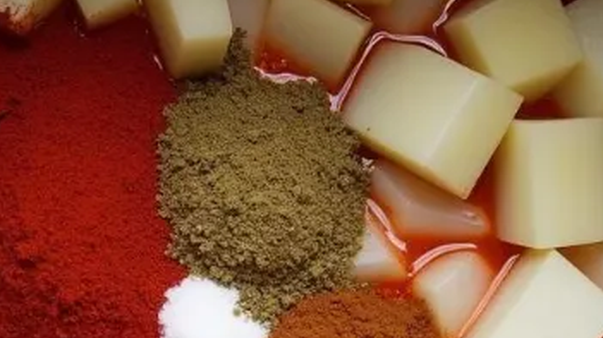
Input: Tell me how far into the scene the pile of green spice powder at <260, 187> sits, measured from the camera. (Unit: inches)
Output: 15.3 in
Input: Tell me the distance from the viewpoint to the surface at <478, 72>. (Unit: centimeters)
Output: 39.8 cm
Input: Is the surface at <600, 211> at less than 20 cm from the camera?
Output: nope
